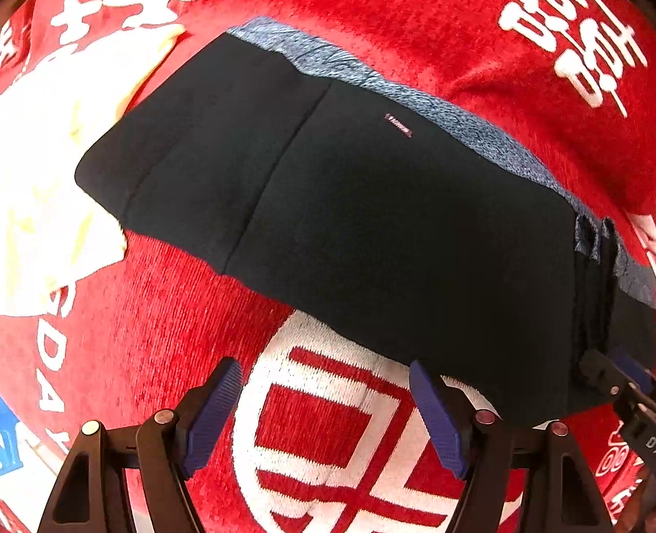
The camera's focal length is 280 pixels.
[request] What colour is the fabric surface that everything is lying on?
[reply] It is red with white markings.
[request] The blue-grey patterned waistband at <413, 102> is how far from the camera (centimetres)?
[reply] 17.9
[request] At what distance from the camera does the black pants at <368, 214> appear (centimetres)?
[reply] 16.3
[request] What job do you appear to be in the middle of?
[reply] I seem to be handling or folding a piece of clothing laid out on a soft surface.
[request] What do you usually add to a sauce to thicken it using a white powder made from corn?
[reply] Cornstarch
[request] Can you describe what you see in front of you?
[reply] A dark piece of fabric with a blue-grey edge lies across a red cloth printed with white letters and a large round emblem. A pale yellow-white cloth is at the upper left. Dark gripper fingers with bluish pads reach in from the bottom, and part of another gripper is visible at the right edge.
